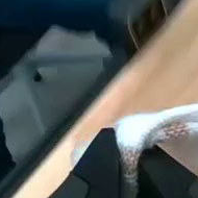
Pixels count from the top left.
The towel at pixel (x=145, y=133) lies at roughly 9.5 cm from the camera.
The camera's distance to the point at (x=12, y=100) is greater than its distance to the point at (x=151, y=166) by 129.0 cm.
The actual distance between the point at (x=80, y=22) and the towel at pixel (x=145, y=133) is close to 72.9 cm.
